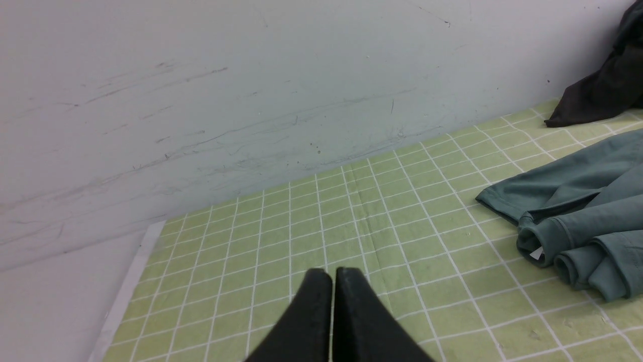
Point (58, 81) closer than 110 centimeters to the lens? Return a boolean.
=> True
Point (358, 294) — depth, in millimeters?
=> 98
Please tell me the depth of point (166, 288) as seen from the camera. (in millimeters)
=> 623
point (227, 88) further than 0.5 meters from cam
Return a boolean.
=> True
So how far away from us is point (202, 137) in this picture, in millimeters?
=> 761
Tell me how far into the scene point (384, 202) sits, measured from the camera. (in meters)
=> 0.65
